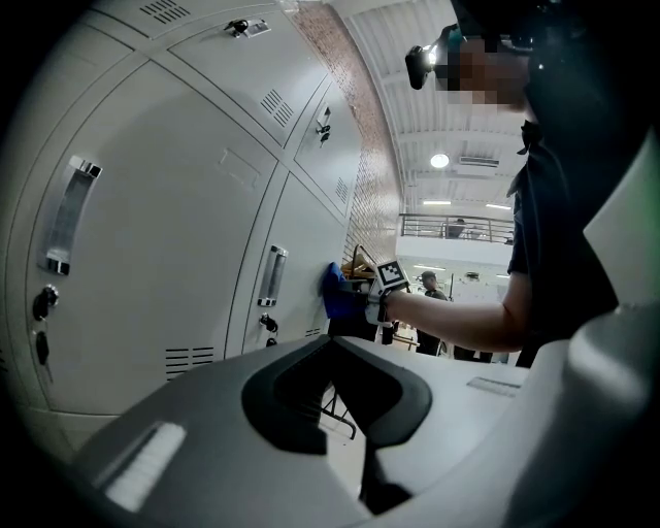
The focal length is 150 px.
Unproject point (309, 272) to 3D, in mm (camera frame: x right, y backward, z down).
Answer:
(-48, -363, 24)

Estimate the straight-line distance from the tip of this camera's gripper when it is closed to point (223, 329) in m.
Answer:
0.19

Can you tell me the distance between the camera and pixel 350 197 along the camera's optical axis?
535mm

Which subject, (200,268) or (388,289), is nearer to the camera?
(200,268)

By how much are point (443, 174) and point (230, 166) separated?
5.92 m

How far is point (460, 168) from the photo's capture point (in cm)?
354.6

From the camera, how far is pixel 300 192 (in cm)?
30.9

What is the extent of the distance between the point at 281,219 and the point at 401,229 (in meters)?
5.46

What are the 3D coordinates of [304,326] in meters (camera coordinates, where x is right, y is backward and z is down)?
(-0.063, -0.363, 0.157)

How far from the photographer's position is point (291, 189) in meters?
0.28

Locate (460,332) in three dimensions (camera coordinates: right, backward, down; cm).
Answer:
(26.8, -24.9, 14.5)

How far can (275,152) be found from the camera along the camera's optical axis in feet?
0.79

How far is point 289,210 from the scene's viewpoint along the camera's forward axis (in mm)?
289

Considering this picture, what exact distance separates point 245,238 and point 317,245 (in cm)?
18.7

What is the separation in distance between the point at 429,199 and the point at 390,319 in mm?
6094

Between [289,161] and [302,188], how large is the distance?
0.06 m

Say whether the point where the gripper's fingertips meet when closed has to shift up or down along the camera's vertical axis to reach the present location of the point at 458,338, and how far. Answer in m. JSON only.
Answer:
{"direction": "down", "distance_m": 0.106}

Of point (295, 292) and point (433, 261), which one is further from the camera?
point (433, 261)

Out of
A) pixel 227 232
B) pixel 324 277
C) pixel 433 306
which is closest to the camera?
pixel 227 232

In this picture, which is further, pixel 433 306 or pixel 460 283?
pixel 460 283

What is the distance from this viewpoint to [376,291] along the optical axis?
0.35m

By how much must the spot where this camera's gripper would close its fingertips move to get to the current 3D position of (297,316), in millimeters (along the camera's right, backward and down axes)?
(-82, -228, 68)

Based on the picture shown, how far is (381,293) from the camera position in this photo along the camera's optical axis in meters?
0.35

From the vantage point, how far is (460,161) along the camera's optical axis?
3.38 metres

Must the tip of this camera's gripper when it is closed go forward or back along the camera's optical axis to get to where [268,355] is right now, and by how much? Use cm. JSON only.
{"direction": "back", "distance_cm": 3.4}

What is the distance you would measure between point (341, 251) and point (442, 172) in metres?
5.67

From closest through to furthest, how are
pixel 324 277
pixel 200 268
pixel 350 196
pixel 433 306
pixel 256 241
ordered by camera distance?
1. pixel 200 268
2. pixel 256 241
3. pixel 433 306
4. pixel 324 277
5. pixel 350 196
